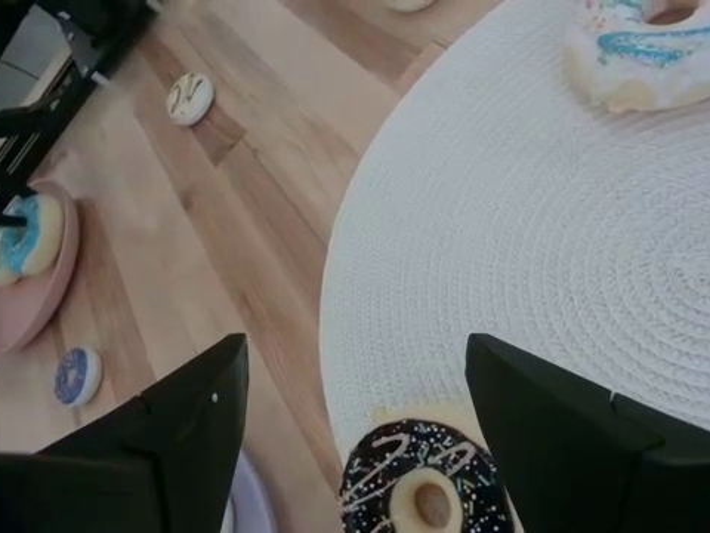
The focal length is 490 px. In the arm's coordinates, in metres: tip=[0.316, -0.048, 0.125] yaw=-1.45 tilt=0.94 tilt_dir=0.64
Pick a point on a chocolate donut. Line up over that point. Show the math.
Chocolate donut: at (414, 453)
Spot straight below the gripper: (509, 418)
Error right in the image ≈ -0.034 m
Error up in the image ≈ -0.014 m
Image right, in the arm's axes = (cos(yaw), sin(yaw)) = (cos(-1.45), sin(-1.45)) = (0.121, -0.993)
Image up, in the arm's axes = (-sin(yaw), cos(yaw)) = (0.993, 0.121)
Move = error right · image right + error up · image up = -0.034 · (0.121, -0.993) + (-0.014) · (0.993, 0.121) = (-0.018, 0.032) m
New position = tip + move = (0.316, -0.048) + (-0.018, 0.032) = (0.298, -0.016) m
Length of the move = √((-0.018)² + 0.032²) = 0.037 m
Lined up before moving (within 0.02 m)? 0.037 ≥ 0.02, so no
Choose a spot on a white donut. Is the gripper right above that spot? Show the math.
White donut: at (647, 67)
Spot straight below the gripper: (509, 418)
Error right in the image ≈ 0.082 m
Error up in the image ≈ 0.128 m
Image right, in the arm's axes = (cos(yaw), sin(yaw)) = (cos(-1.45), sin(-1.45)) = (0.121, -0.993)
Image up, in the arm's axes = (-sin(yaw), cos(yaw)) = (0.993, 0.121)
Move = error right · image right + error up · image up = 0.082 · (0.121, -0.993) + 0.128 · (0.993, 0.121) = (0.137, -0.066) m
New position = tip + move = (0.316, -0.048) + (0.137, -0.066) = (0.453, -0.114) m
Length of the move = √(0.137² + (-0.066)²) = 0.152 m
Lined up (within 0.02 m)? 0.152 ≥ 0.02, so no
